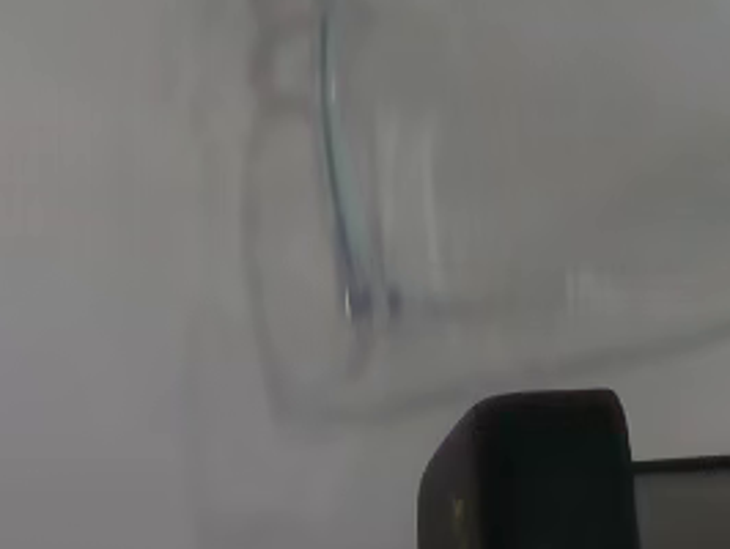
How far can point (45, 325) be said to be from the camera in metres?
0.31

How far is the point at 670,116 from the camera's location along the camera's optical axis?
31.8 cm

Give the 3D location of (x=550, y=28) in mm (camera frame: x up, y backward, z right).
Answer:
(47, -327, 35)

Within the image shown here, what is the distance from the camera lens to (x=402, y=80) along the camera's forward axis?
0.33 m

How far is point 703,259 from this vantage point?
308mm

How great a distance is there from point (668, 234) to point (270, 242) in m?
0.07

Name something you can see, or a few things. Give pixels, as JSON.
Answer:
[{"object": "glasses", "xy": [336, 105]}]

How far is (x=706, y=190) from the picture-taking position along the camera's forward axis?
31.2cm

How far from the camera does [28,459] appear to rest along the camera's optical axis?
30.4 cm

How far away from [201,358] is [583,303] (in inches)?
2.73

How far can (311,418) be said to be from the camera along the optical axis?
303mm

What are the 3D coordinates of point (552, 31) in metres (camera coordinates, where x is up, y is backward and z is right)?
(0.047, -0.327, 0.036)

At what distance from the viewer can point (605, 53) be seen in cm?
32.4

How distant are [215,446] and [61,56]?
0.293 feet

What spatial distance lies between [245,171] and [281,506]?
0.216 ft
